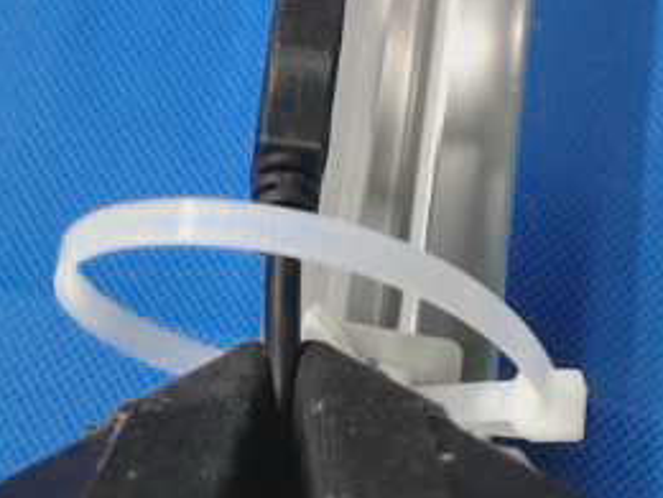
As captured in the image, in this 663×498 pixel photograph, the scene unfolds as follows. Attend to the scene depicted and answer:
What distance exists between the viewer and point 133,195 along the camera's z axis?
0.243 meters

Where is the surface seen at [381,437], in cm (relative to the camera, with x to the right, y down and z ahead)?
(0.4, 1.3, 11.8)

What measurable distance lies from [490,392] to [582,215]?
60 mm

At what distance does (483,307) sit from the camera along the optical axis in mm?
165

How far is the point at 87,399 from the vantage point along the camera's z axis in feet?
0.752

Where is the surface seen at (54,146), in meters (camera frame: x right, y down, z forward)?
(-0.041, -0.015, 0.246)

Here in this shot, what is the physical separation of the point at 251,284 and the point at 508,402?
5.8 cm

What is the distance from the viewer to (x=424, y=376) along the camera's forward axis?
19.6 centimetres

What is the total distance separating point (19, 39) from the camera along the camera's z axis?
0.830 feet

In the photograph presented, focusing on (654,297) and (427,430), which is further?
(654,297)

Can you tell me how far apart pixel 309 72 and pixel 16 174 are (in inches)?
3.47

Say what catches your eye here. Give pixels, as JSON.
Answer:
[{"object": "thin black wire", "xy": [281, 305]}]

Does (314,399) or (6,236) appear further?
(6,236)

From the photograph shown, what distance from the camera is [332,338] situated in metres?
0.194

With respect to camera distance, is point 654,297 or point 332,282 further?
point 654,297

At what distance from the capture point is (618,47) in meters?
0.256

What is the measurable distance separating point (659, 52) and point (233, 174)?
68 mm

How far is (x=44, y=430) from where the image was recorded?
22.7 centimetres
